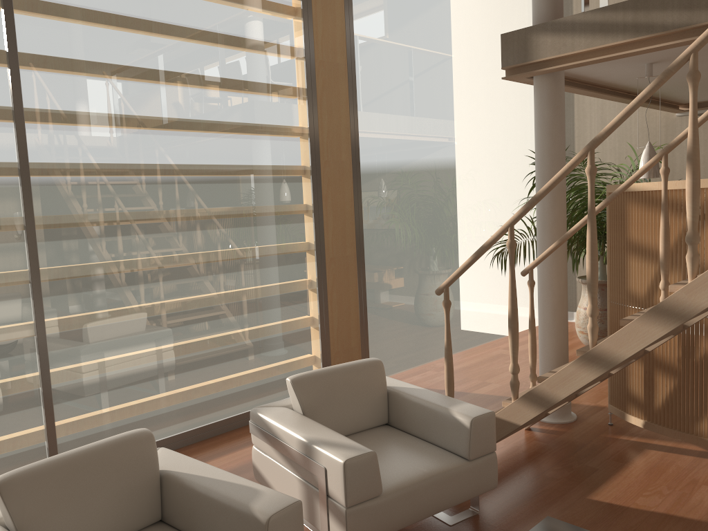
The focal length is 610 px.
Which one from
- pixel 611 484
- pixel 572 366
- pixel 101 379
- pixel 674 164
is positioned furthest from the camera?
pixel 674 164

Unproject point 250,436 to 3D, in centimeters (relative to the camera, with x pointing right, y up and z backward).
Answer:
(-73, -121, -434)

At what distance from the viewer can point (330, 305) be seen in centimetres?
512

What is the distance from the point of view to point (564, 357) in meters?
4.30

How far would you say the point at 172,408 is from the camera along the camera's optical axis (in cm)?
414

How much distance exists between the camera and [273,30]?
4608 millimetres

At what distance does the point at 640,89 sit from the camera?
17.7ft

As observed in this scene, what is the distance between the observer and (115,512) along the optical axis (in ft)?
7.45

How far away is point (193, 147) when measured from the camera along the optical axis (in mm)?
4176

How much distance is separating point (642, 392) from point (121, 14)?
159 inches

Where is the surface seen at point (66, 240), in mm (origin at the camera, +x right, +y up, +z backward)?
(-1696, 145, -3620)

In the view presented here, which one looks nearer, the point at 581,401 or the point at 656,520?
the point at 656,520

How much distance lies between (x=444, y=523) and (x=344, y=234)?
270 centimetres

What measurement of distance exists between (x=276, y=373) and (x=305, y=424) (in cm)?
190

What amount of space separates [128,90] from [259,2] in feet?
4.25

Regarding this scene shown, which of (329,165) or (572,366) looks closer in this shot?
(572,366)

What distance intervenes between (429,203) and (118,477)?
4.28 m

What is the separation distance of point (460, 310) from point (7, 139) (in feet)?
14.6

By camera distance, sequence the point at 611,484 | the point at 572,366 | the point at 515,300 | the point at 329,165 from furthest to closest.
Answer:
the point at 329,165 > the point at 611,484 > the point at 515,300 > the point at 572,366

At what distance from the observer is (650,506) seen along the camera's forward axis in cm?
311

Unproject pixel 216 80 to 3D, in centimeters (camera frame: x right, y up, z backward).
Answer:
(-96, 129, -429)

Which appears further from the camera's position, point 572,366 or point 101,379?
point 101,379

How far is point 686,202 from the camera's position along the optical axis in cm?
249
